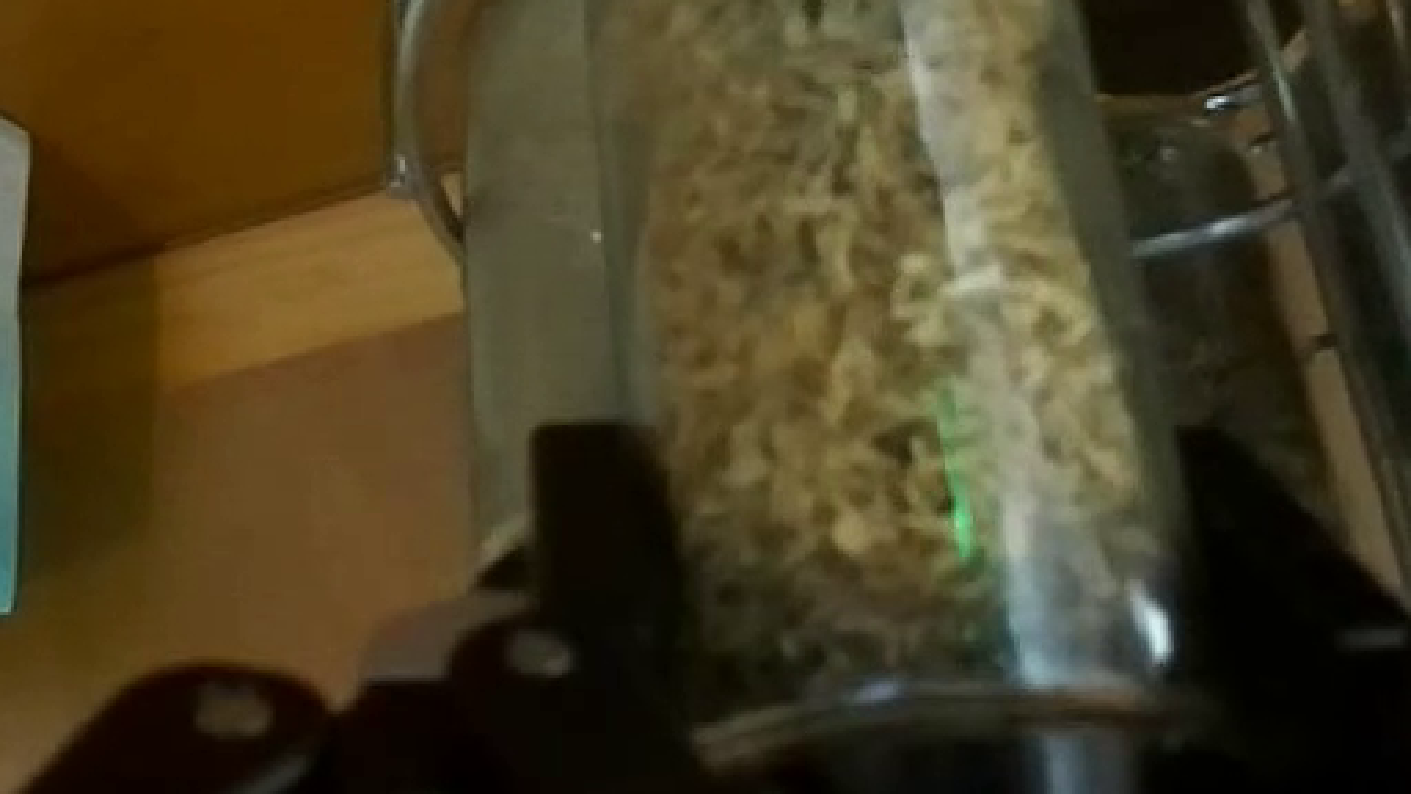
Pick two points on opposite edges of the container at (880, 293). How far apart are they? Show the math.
Real size ≈ 3.9 cm
Edge pixels: (622, 324), (1126, 248)
Size in the image = sqrt((1126 - 622)^2 + (324 - 248)^2) = 510 px
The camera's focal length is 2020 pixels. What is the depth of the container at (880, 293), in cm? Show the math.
Depth = focal length * real size / size in the image = 2020 * 3.9 / 510 = 15.4 cm
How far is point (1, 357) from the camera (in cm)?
47.8
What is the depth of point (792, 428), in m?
0.144
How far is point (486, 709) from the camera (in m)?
0.118
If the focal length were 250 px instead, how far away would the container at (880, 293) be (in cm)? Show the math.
Depth = focal length * real size / size in the image = 250 * 3.9 / 510 = 1.9 cm
